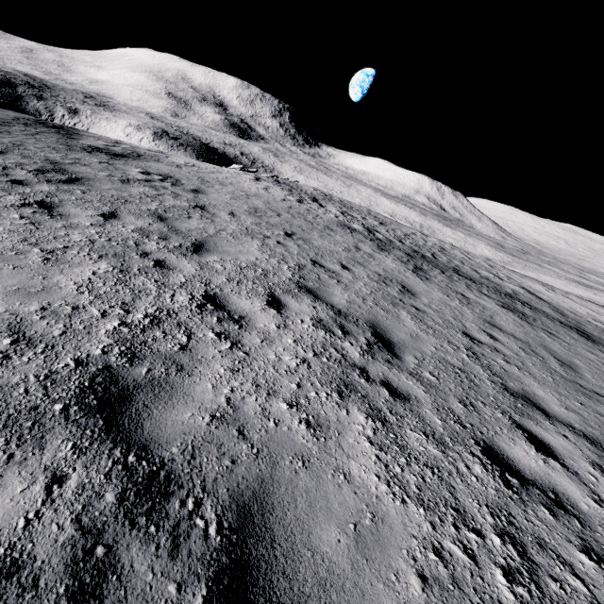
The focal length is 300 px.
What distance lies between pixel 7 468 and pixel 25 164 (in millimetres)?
8620

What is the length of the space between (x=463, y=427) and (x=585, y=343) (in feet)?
32.7

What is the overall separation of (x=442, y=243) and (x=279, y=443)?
2592cm

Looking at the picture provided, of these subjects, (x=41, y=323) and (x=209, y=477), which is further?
(x=41, y=323)

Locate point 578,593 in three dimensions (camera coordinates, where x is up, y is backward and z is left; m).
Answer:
(-2.20, -2.28, -2.09)

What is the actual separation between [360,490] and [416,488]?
568 millimetres

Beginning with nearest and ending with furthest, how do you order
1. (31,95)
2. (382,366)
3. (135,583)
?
(135,583)
(382,366)
(31,95)

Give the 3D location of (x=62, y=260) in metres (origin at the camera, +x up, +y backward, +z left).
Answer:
(0.57, -4.20, 3.33)

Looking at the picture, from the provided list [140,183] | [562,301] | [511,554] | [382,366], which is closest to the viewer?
[511,554]

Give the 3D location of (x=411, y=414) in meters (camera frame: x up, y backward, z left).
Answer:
(-1.33, -3.57, -1.30)

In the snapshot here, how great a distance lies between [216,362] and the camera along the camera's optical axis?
130 inches

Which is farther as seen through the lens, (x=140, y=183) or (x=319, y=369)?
(x=140, y=183)

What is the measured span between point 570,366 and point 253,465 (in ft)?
28.7

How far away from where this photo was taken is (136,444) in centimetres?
218

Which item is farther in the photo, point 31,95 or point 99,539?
point 31,95

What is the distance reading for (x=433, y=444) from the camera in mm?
3240

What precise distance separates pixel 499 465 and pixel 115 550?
11.8 feet

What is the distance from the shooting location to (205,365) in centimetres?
322

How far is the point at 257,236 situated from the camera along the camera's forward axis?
852cm

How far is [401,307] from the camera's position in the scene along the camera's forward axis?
7188mm

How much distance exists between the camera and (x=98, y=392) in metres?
2.48

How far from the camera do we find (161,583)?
1552 mm

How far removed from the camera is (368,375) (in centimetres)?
402
